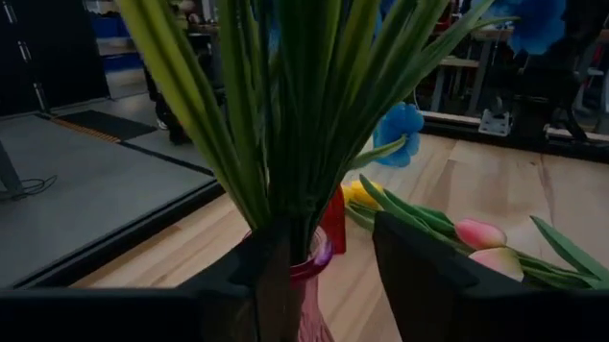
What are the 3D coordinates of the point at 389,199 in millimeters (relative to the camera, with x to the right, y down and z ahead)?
(99, 33, 361)

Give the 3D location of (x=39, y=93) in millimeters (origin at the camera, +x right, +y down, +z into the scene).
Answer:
(-3479, -1017, 4094)

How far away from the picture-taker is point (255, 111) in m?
0.10

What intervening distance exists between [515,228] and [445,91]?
10.075ft

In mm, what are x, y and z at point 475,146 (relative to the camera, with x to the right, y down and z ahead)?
(332, -48, 599)

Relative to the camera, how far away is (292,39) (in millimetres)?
88

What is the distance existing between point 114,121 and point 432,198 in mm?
4167

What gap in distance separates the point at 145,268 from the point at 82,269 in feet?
0.19

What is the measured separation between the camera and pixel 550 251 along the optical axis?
0.32 metres

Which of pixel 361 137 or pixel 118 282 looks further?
pixel 118 282

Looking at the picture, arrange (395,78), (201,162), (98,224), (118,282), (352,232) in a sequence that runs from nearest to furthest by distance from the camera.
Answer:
(395,78) → (118,282) → (352,232) → (98,224) → (201,162)

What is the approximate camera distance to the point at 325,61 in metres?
0.09

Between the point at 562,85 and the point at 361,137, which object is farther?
the point at 562,85

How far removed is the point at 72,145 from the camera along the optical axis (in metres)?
3.09

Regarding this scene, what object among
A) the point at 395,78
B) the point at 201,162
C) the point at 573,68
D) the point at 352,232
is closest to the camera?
the point at 395,78

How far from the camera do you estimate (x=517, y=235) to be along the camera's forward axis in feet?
1.14

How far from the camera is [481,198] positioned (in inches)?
16.68

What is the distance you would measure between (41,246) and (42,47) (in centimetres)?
361.7

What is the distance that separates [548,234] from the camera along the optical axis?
30.1 cm

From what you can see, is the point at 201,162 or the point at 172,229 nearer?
the point at 172,229

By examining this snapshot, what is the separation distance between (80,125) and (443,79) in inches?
158.35

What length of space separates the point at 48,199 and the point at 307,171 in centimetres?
274.7

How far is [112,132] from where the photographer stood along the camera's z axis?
3.41 metres
